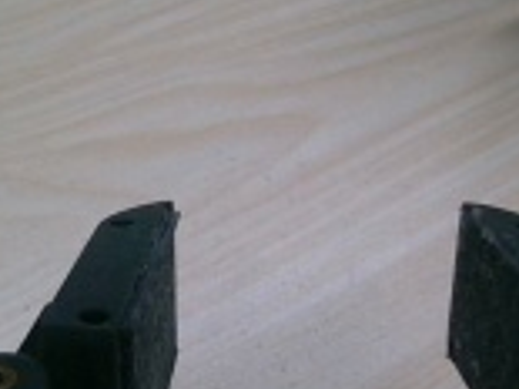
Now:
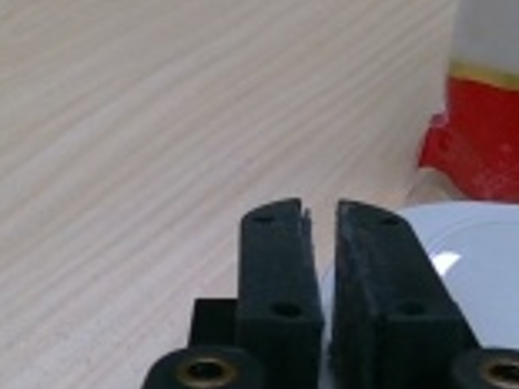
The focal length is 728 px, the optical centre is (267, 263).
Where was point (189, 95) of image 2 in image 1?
out of view
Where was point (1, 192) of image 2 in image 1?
out of view
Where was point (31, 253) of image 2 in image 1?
out of view
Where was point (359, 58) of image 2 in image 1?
out of view
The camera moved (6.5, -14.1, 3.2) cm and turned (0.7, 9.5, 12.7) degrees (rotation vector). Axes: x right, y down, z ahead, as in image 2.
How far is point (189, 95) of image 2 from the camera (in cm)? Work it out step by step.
Same point in image 1: out of view, so can't triangulate
Depth ~ 31.2 cm
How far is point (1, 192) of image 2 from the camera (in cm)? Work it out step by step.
Same point in image 1: out of view, so can't triangulate
Depth ~ 26.9 cm
